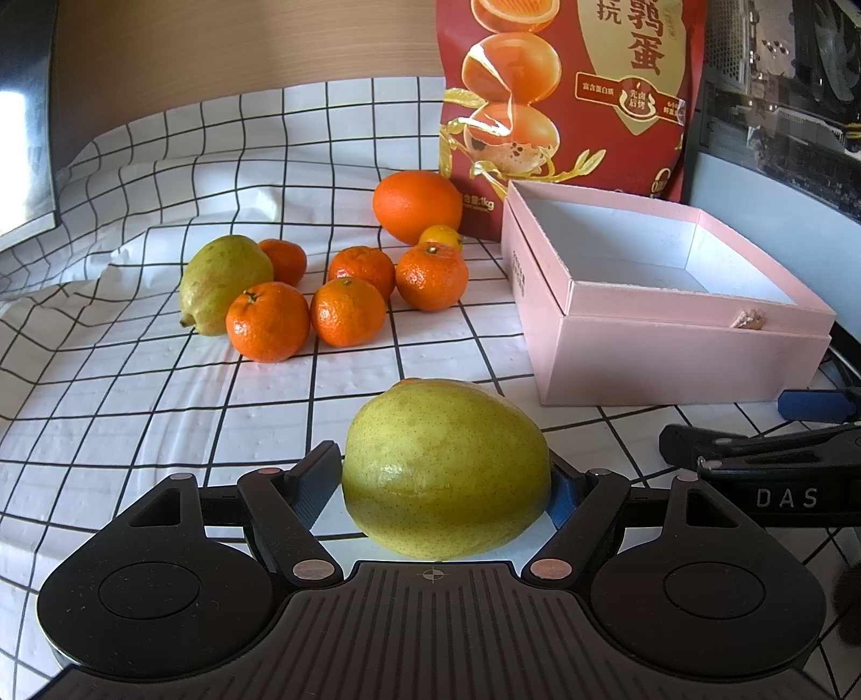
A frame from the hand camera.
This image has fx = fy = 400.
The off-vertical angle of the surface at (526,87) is 4°.
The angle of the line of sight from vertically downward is 54°.
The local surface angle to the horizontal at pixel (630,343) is 89°.
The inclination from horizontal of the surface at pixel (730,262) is 90°.
